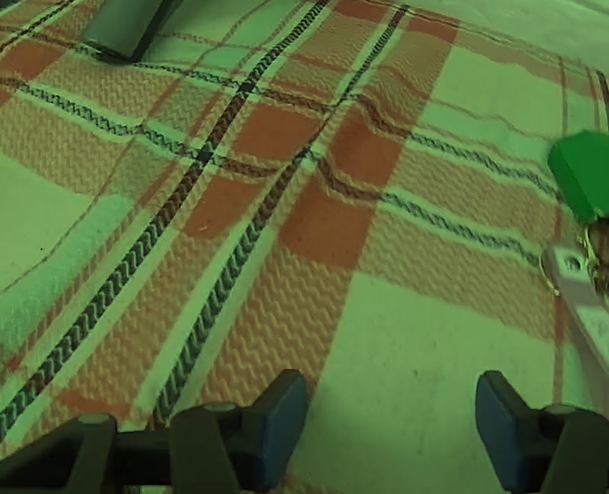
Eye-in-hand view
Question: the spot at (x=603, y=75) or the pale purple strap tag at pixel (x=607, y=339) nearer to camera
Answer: pale purple strap tag at pixel (x=607, y=339)

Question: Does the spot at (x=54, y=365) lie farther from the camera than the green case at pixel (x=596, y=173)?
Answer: no

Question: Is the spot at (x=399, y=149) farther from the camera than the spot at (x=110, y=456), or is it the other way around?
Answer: spot at (x=399, y=149)

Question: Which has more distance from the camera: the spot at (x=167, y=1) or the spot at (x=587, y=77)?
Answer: spot at (x=587, y=77)

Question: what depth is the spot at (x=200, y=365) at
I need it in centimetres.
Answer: 16.5

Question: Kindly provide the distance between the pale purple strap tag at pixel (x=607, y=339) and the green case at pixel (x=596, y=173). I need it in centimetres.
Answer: 9.4

